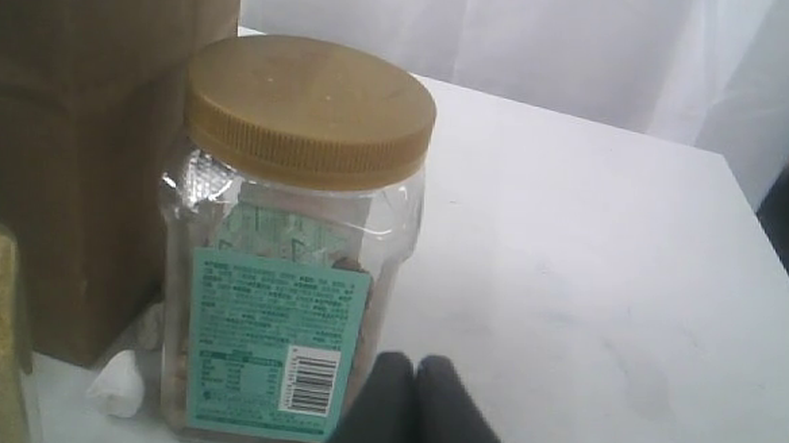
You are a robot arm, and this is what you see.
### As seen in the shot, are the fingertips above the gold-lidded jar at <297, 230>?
no

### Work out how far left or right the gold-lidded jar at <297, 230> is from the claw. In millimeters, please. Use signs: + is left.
40

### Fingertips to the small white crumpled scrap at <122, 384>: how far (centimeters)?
21.6

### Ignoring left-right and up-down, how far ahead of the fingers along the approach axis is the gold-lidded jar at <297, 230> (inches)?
4.6

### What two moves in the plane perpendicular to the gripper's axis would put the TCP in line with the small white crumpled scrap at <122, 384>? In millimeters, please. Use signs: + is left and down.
125, 95

